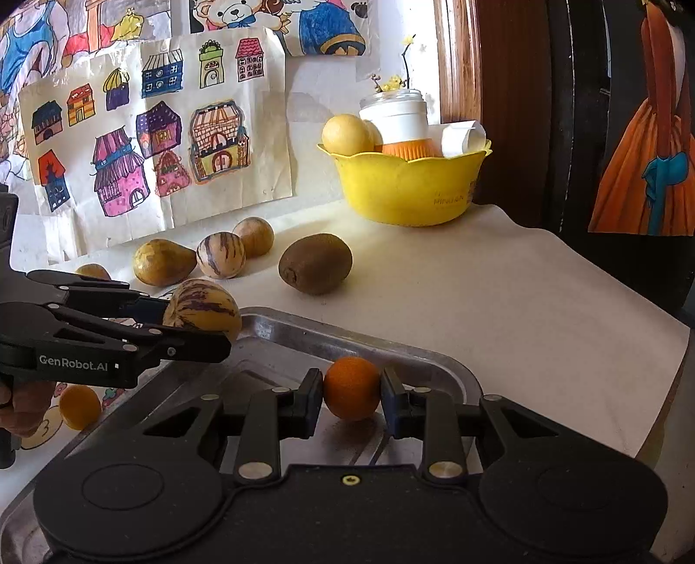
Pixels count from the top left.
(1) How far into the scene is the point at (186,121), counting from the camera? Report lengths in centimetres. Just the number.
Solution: 32.2
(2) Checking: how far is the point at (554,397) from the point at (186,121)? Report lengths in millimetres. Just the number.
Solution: 463
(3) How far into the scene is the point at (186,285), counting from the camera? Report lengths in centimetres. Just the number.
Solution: 18.3
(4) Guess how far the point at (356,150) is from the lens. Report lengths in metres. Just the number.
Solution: 0.323
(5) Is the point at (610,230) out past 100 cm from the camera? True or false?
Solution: False.
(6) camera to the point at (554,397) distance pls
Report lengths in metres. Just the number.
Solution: 0.169
